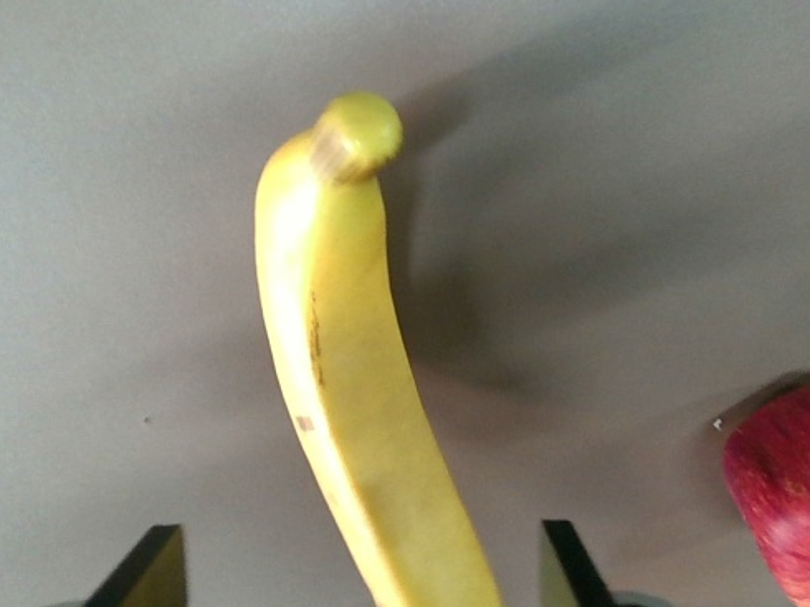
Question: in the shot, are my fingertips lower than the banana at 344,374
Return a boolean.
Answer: True

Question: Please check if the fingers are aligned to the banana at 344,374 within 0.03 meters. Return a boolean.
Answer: False

